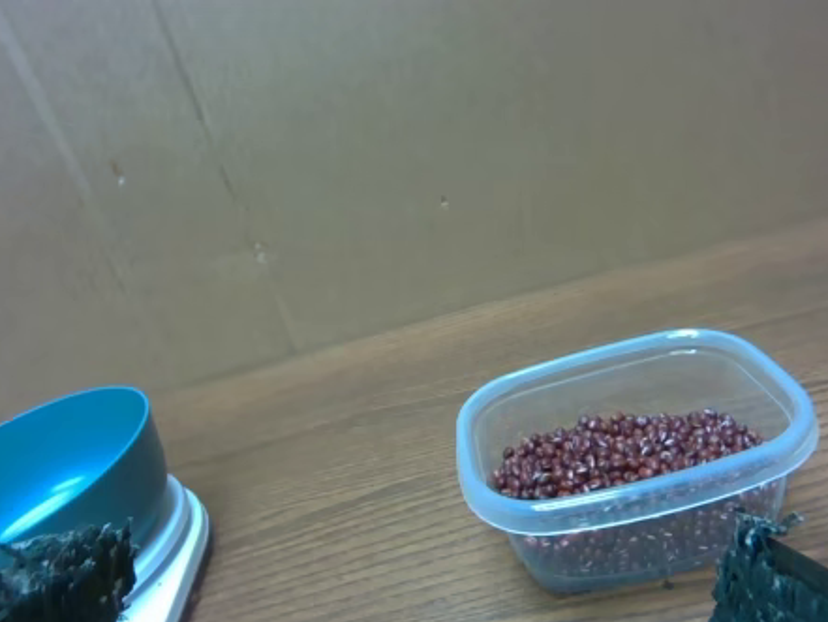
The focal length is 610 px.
Q1. Along the approach axis only, how far from the fingertips to the blue bowl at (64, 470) in cm?
A1. 27.6

Q2. In the direction the gripper is pointing, how far off is the white scale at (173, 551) in cm?
A2. 20.6

Q3. side-to-side offset of the blue bowl from fingertips
Use cm.
A3. left: 26.0

Q4. gripper has to go right for the white scale?
A4. no

